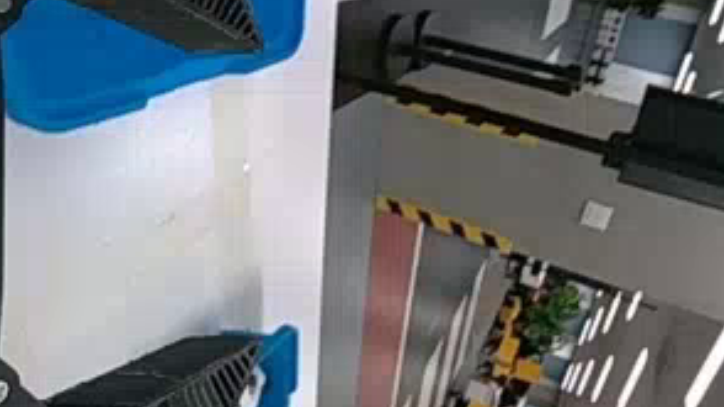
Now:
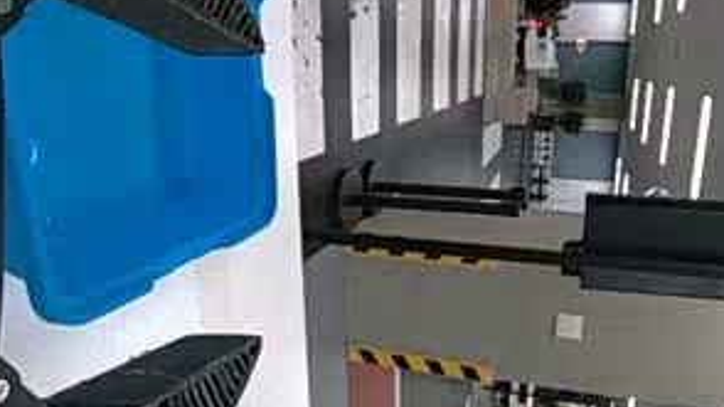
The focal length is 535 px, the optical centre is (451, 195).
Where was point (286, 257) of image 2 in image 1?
[316, 99]
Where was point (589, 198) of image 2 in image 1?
[649, 91]
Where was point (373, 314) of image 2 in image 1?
[405, 168]
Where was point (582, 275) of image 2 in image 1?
[622, 168]
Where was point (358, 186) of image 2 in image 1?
[409, 36]
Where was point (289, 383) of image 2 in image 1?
[305, 225]
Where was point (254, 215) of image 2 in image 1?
[276, 46]
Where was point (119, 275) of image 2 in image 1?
[110, 84]
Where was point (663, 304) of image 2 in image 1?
[697, 213]
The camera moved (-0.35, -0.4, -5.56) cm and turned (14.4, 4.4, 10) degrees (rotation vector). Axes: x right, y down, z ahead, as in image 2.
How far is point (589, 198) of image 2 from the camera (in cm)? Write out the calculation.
Same point in image 1: (649, 91)
Lens distortion: small
With the camera's turn undone = (649, 91) rotated by (-14.4, -4.4, -10) degrees = (591, 199)
Parallax in x = 591 - 589 = 2 px, too small to triangulate
Depth ≈ 180.6 cm
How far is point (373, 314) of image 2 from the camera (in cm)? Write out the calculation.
Same point in image 1: (405, 168)
Lens distortion: small
With the camera's turn undone = (405, 168) rotated by (-14.4, -4.4, -10) degrees = (370, 316)
Parallax in x = 370 - 373 = -3 px, too small to triangulate
Depth ≈ 281.2 cm
